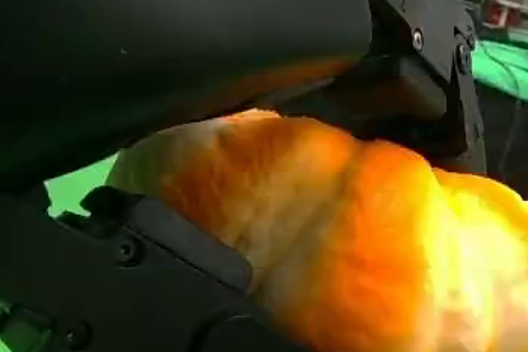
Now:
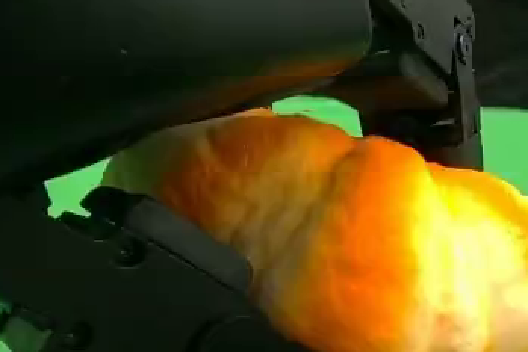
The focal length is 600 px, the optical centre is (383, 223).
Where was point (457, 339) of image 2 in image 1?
moved
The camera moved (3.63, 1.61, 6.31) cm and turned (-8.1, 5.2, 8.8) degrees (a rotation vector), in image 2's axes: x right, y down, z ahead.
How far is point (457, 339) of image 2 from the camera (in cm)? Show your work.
Same point in image 1: it moved, so can't triangulate
Depth by eye ≈ 10.4 cm
